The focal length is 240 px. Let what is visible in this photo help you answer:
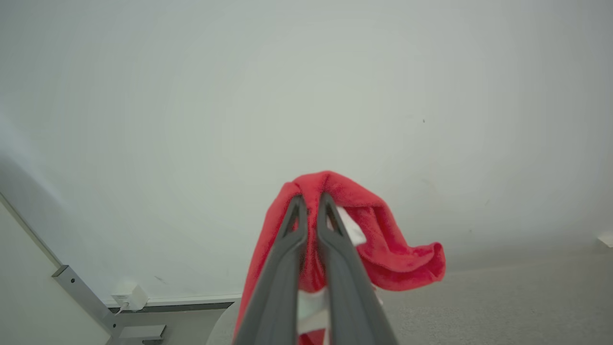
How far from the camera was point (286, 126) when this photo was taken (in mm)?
420

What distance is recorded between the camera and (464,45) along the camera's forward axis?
0.345m

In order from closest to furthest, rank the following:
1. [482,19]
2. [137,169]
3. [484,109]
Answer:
1. [482,19]
2. [484,109]
3. [137,169]

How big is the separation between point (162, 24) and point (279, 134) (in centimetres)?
24.9

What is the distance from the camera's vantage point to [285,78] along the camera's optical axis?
382 mm

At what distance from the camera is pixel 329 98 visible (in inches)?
15.52

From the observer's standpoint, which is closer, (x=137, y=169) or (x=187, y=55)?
(x=187, y=55)

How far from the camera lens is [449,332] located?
31.9cm

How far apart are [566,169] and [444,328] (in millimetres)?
379

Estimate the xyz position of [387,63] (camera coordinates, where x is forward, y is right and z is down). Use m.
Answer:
(0.365, 0.127, -0.157)

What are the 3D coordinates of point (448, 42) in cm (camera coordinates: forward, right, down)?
(34.7, 21.4, -18.2)

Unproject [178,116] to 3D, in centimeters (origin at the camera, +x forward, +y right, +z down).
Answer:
(41.9, -22.2, -8.6)

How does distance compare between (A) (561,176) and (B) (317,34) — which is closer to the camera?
(B) (317,34)

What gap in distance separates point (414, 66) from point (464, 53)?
0.239ft

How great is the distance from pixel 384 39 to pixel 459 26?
108mm

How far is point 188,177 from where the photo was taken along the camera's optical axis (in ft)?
1.557

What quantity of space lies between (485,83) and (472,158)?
0.131 meters

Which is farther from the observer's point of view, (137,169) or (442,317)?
(137,169)

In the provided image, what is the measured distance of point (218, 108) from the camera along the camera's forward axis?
0.409 metres

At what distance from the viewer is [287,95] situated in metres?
0.395

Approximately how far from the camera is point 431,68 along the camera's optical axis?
1.194 ft

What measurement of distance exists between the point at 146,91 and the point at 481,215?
0.674m

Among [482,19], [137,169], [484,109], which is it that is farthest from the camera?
[137,169]
